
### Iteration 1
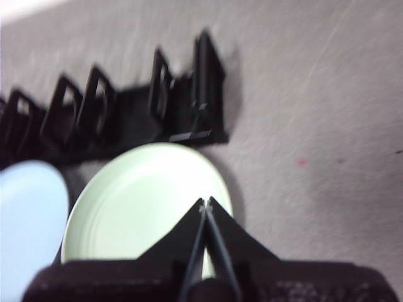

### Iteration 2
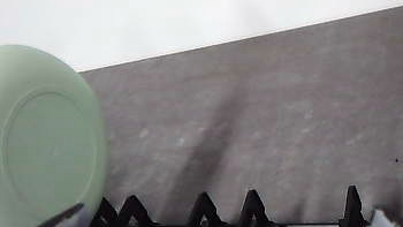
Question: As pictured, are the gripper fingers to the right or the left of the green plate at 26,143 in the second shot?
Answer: Right

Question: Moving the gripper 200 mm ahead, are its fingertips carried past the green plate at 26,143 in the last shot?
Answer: No

